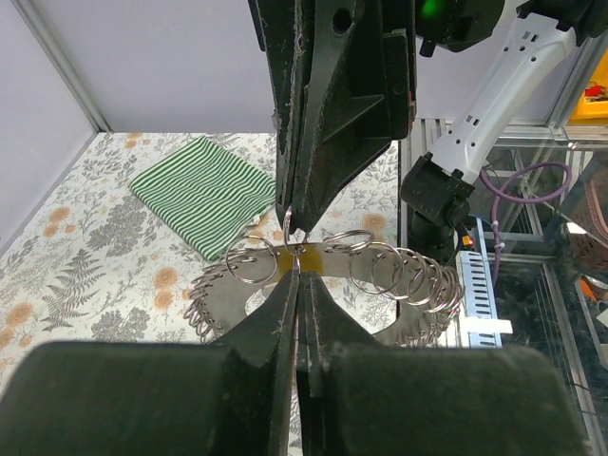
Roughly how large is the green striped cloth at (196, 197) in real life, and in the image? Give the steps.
True span ≈ 19.3 cm
Opposite edges: (169, 225), (238, 156)
Span in the image = √((238 − 169)² + (225 − 156)²) = 98 px
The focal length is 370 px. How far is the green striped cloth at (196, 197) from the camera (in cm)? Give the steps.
Distance from the camera = focal length × true span / span in the image = 370 × 19.3 / 98 = 72.9 cm
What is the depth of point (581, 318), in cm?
48.8
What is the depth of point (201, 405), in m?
0.031
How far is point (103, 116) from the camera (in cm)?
90.7
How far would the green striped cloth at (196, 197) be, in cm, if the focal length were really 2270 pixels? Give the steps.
Distance from the camera = focal length × true span / span in the image = 2270 × 19.3 / 98 = 447.1 cm
